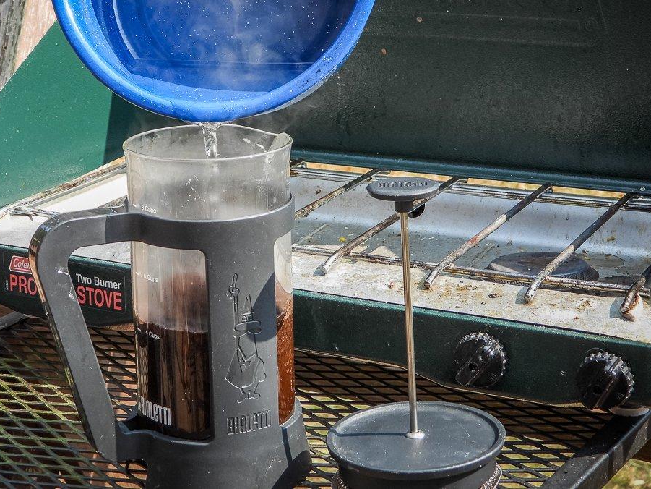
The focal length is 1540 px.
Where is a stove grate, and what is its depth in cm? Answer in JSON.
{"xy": [459, 251], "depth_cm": 109.5}
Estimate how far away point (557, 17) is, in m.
1.272
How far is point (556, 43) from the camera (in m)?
1.280
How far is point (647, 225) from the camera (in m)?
1.234
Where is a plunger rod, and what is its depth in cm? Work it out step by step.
Pixel: (408, 328)
Opposite edges: (404, 212), (415, 438)
Span in pixels = √((415 - 404)² + (438 - 212)²) = 226 px
Actual span ≈ 13.1 cm
Depth = focal length · actual span / span in pixels = 1540 · 13.1 / 226 = 89.3 cm
